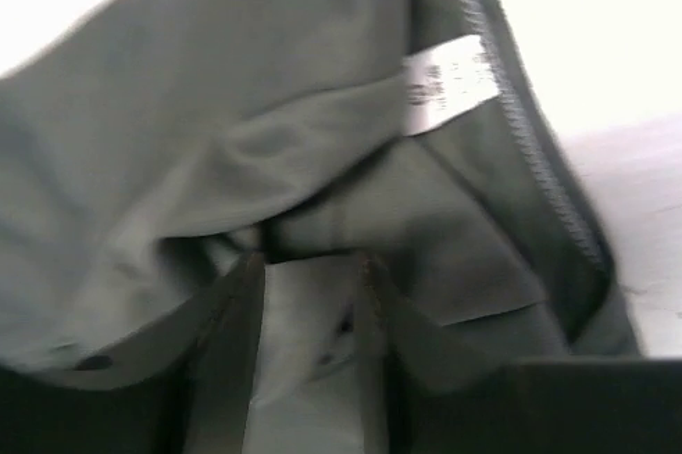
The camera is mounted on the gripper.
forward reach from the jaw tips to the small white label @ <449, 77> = 61 mm
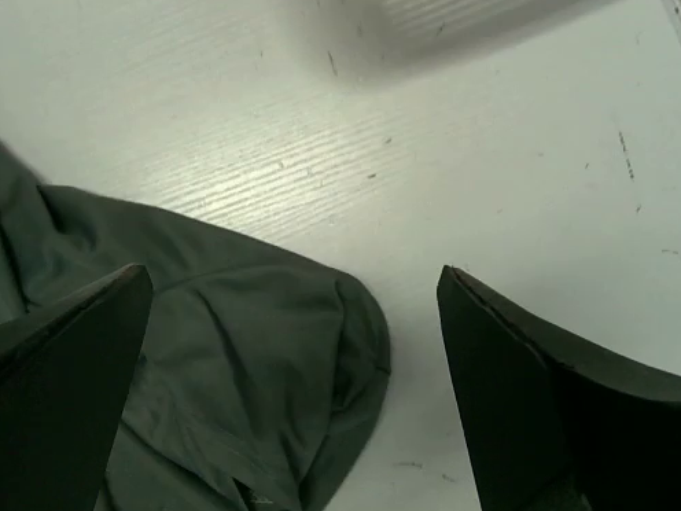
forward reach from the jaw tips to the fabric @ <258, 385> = 34 mm
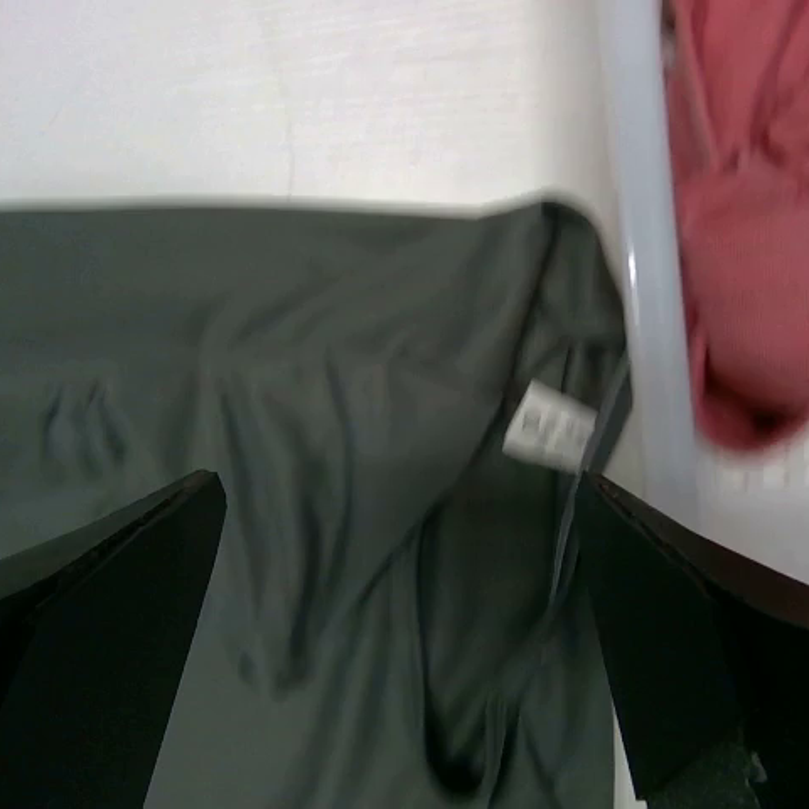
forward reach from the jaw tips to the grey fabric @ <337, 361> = 112 mm
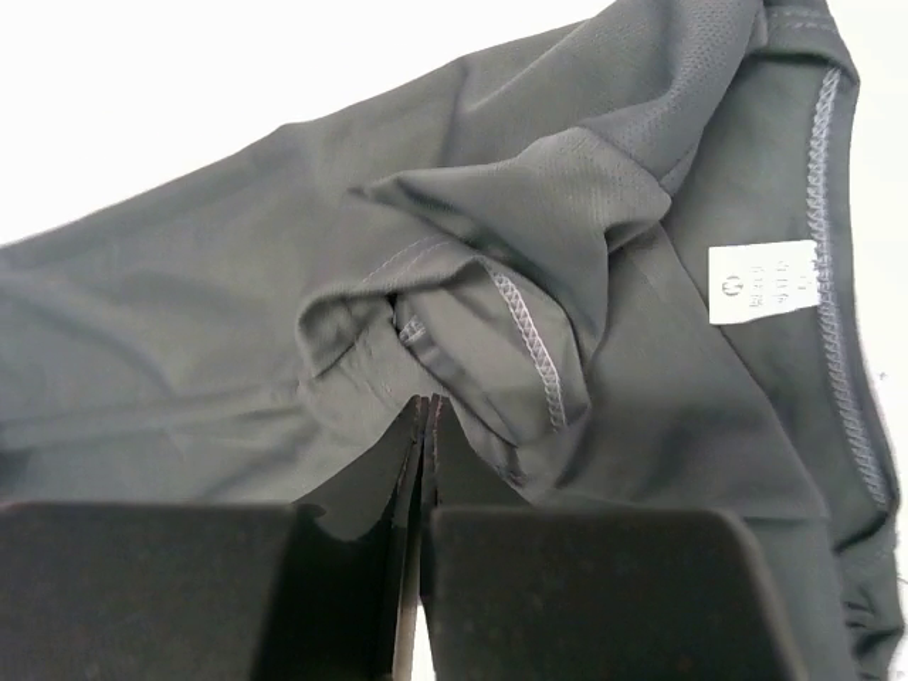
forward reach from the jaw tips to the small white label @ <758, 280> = 47 mm
